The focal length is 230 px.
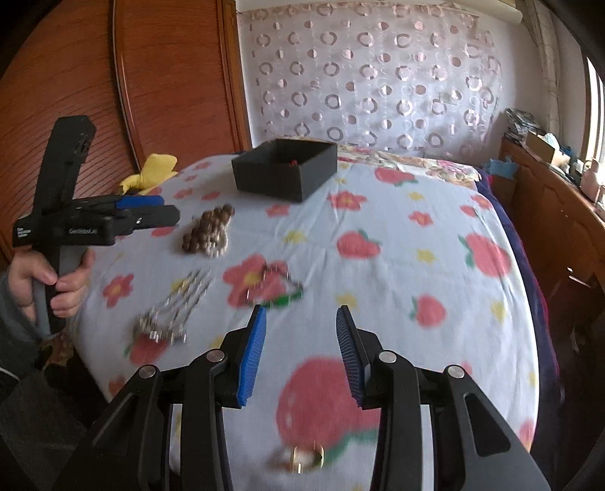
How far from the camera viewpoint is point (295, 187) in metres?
0.309

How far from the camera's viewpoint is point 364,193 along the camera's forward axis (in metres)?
0.338

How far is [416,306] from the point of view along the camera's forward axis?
7.26 inches

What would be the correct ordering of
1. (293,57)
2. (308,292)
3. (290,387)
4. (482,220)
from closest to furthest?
(290,387)
(308,292)
(482,220)
(293,57)

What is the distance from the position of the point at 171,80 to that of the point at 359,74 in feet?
5.008

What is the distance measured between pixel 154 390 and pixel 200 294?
0.167 m

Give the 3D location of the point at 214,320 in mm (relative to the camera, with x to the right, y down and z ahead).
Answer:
(-77, 58, 190)

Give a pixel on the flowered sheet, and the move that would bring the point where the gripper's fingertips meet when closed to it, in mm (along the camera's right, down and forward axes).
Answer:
[415, 242], offset (131, -51, 118)

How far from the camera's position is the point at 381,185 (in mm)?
359

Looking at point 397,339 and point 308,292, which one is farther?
point 308,292

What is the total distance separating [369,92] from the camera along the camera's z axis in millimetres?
1585

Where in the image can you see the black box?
(287, 170)

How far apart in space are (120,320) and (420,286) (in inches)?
12.29

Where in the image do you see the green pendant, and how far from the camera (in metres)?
(280, 287), 0.214 metres

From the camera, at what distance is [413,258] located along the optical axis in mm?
228

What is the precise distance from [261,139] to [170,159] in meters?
1.797

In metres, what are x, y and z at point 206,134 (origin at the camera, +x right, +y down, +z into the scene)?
(-0.525, -0.661, 1.085)

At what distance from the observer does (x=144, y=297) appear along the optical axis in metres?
0.212

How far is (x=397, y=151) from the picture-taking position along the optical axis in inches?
72.90

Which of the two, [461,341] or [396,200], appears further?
[396,200]
